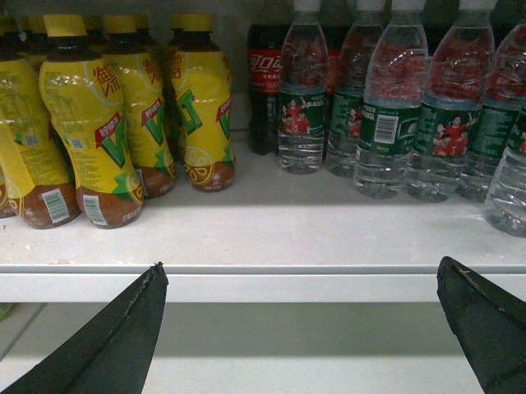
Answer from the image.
**Question:** Which way should I jog the tool to line it up with the dark cola bottle @ column 265, row 82, left or right?
**Answer:** left

**Question:** Give the along-axis distance from the fingertip plane to the dark cola bottle @ column 265, row 82. Report lengths in centimetres. Round it. Digits only.
**Answer:** 41

